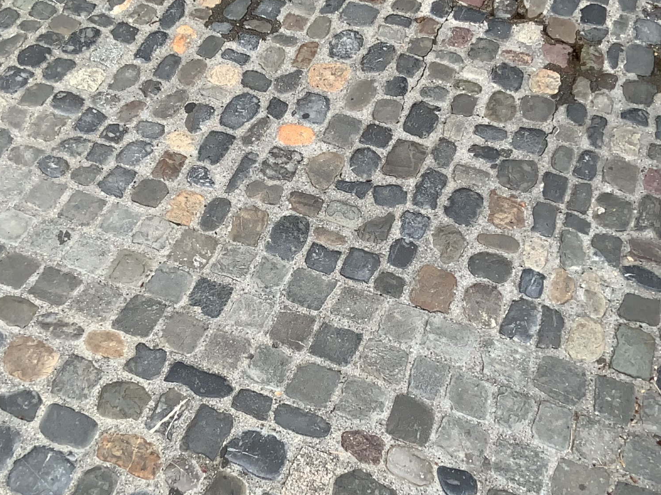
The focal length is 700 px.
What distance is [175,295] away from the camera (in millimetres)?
1620

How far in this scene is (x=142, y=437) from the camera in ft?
4.62

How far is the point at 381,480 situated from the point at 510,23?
1.49 meters

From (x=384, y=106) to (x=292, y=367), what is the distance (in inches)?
32.8

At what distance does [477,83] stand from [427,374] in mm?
935

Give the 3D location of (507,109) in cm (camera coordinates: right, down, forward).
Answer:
(49, -39, 199)

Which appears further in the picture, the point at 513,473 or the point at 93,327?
the point at 93,327

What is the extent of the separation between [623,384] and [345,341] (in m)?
0.60

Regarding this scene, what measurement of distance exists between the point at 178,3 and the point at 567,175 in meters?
1.29

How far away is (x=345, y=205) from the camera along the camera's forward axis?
1773mm

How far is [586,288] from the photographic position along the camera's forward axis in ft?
5.46

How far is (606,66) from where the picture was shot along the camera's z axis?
210cm

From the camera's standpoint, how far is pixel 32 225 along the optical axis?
172 centimetres

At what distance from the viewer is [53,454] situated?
4.53ft

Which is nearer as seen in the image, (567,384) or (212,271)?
(567,384)

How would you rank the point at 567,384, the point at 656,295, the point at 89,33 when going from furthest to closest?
the point at 89,33
the point at 656,295
the point at 567,384

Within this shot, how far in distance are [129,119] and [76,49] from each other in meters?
0.35

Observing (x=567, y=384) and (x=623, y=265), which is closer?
(x=567, y=384)

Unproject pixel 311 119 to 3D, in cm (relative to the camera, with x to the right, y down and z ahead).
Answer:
(-5, -35, 194)

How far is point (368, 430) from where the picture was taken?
4.74 feet

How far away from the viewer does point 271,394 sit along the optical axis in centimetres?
148

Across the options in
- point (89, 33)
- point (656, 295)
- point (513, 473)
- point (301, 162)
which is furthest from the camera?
point (89, 33)

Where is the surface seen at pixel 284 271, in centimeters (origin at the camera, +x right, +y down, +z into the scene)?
(-11, 6, 166)
